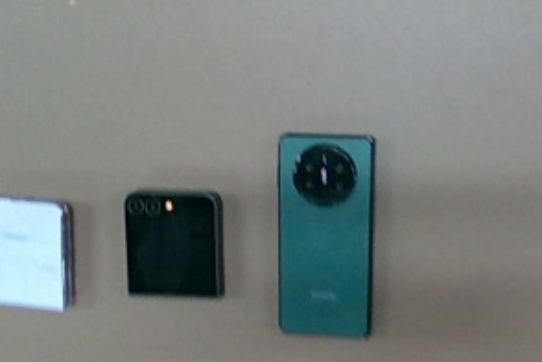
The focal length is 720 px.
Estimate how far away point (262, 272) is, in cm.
55.8
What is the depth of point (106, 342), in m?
0.576
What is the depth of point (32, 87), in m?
0.542
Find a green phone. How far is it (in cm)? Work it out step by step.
Position in the image: (325, 168)
Edges: (326, 135), (326, 335)
Apparent span = 335 − 135 = 200 px
Real span ≈ 15.5 cm
Depth = focal length × real span / apparent span = 720 × 15.5 / 200 = 55.8 cm
